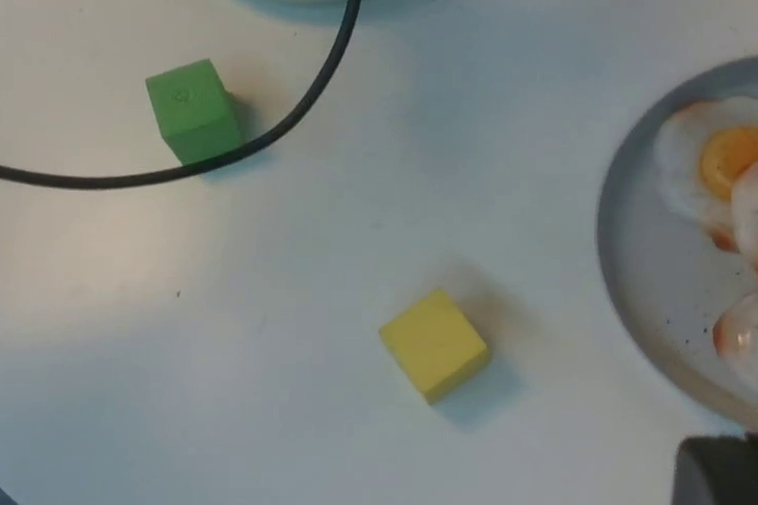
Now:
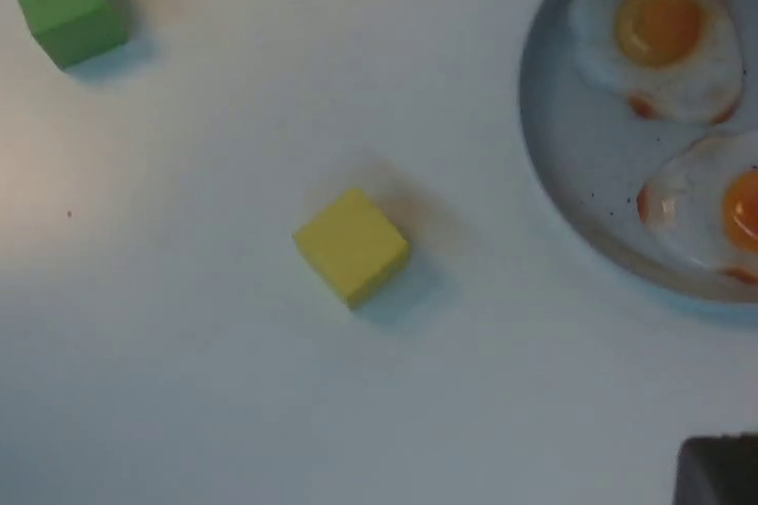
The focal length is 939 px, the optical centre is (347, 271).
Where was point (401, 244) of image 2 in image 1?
[481, 346]
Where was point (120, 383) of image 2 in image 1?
[204, 455]
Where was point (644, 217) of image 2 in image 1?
[719, 348]
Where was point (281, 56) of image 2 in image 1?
[381, 166]
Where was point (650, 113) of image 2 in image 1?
[730, 247]
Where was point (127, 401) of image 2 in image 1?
[208, 473]
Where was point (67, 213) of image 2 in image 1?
[175, 293]
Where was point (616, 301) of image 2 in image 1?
[684, 427]
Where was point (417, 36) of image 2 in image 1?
[510, 157]
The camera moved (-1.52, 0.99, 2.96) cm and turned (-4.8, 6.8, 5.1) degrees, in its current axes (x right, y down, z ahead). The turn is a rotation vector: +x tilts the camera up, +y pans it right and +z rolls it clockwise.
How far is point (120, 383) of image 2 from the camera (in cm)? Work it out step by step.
Same point in image 1: (204, 455)
Lens distortion: small
Corrected for the turn = (204, 455) rotated by (4.8, -6.8, -5.1) degrees = (104, 395)
Parallax in x = 104 - 120 = -16 px
Pixels from centre = 104 - 347 = -243 px
Depth = (focal length * move right - pixels from centre * move ahead) / parallax = (939 * (-1.52) - (-243) * 2.96) / (-16) = (-1427.28 - (-719.28)) / (-16) = -708 / (-16) = 44.2 cm
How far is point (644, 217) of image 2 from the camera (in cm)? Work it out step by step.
Same point in image 1: (719, 348)
Lens distortion: small
Corrected for the turn = (719, 348) rotated by (4.8, -6.8, -5.1) degrees = (596, 241)
Parallax in x = 596 - 644 = -48 px
Pixels from centre = 596 - 347 = 249 px
Depth = (focal length * move right - pixels from centre * move ahead) / parallax = (939 * (-1.52) - 249 * 2.96) / (-48) = (-1427.28 - 737.04) / (-48) = -2164.32 / (-48) = 45.1 cm
